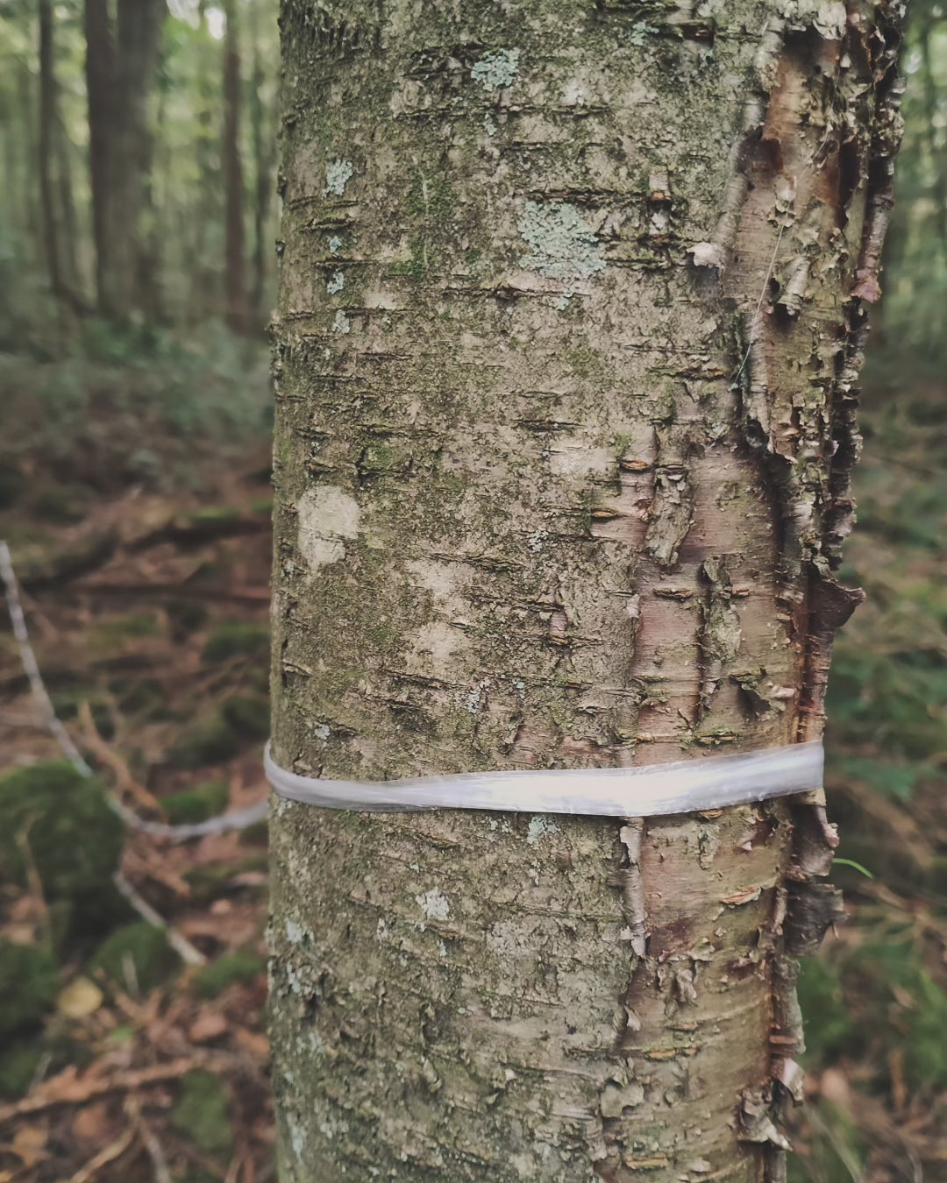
The depth at the pale green lichen patch at x=560, y=245 is 0.401m.
The estimated depth of the white string at x=575, y=788 from the camera is 0.413m.
The pale green lichen patch at x=560, y=245 and the white string at x=575, y=788 sit about 0.196m from each other.
